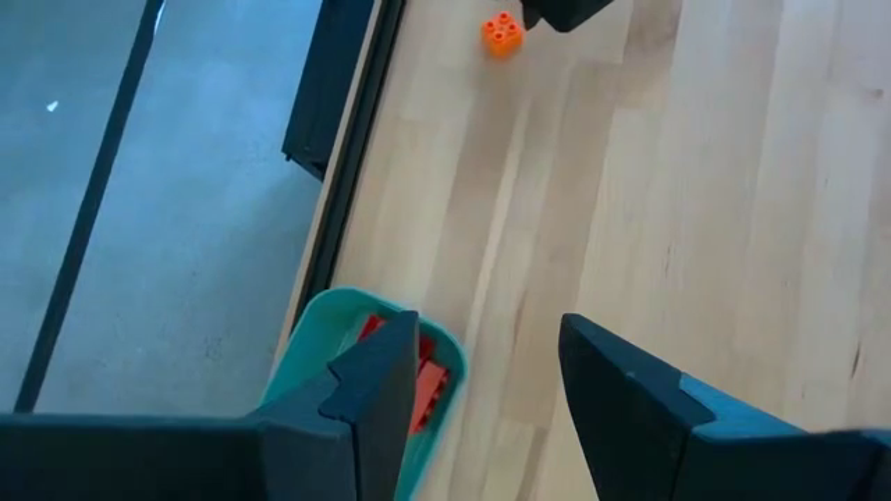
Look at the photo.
Relative to the gripper, the teal bin at (338, 311) is on the left.
